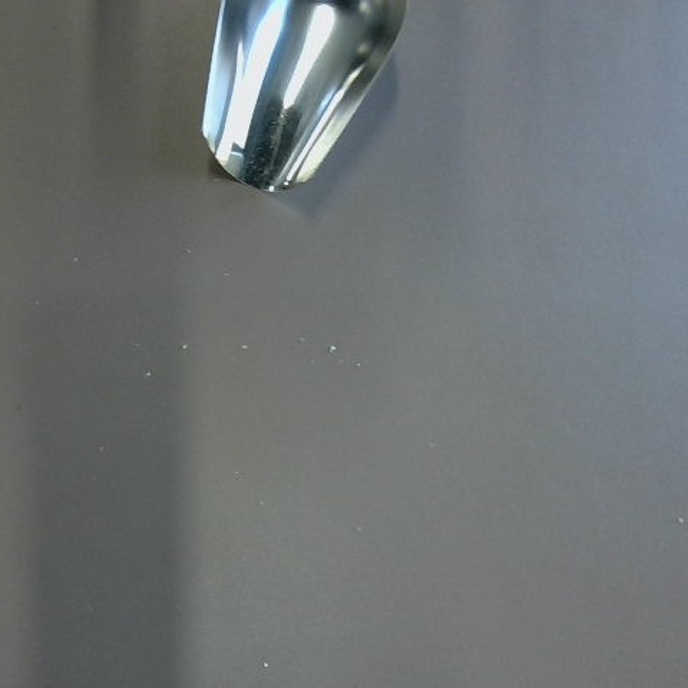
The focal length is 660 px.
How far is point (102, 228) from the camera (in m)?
0.390
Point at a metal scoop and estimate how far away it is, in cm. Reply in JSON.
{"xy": [297, 63], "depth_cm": 36.5}
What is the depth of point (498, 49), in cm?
38.8
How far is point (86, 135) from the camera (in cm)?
39.1
